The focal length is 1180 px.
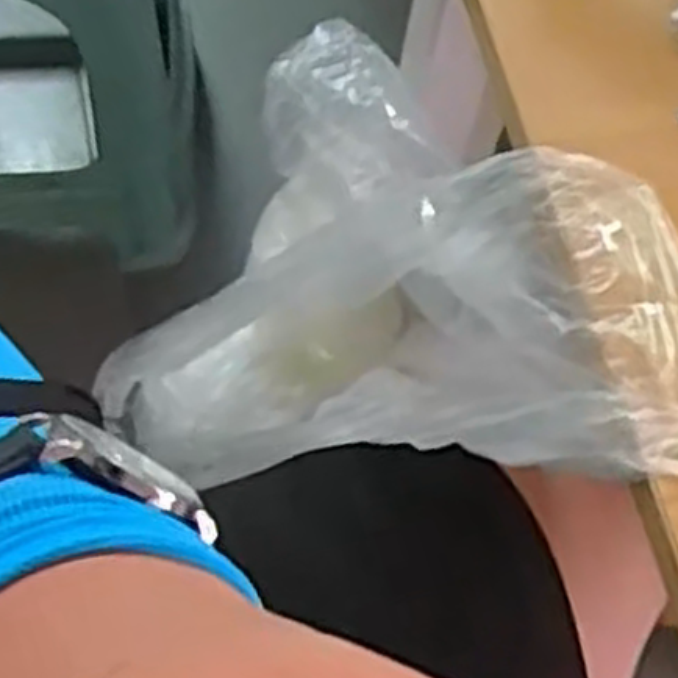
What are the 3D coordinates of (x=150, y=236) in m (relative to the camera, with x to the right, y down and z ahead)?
(-0.200, -0.109, 1.229)

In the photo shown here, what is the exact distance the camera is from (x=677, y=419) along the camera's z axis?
41.1 cm

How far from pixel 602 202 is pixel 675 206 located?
0.037 metres

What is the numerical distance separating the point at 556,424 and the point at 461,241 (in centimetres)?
9.5

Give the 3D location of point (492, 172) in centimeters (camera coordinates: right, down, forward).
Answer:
(6.1, -6.8, 48.1)

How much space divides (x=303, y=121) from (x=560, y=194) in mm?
225

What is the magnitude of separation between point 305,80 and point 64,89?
0.886m

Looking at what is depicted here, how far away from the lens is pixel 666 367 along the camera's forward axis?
421 millimetres

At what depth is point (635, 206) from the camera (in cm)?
45.0

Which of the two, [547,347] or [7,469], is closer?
[7,469]

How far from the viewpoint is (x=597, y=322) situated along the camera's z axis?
0.432 meters

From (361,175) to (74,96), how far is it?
906mm

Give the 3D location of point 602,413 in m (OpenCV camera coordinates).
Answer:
(0.090, 0.025, 0.422)

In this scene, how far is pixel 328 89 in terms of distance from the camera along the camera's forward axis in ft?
1.998

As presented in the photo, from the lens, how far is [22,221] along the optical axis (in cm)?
120.4

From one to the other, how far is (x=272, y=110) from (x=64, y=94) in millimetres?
818

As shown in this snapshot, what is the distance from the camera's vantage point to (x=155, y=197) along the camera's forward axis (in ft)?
3.920

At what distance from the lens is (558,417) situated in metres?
0.440

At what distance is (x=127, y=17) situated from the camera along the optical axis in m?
1.039
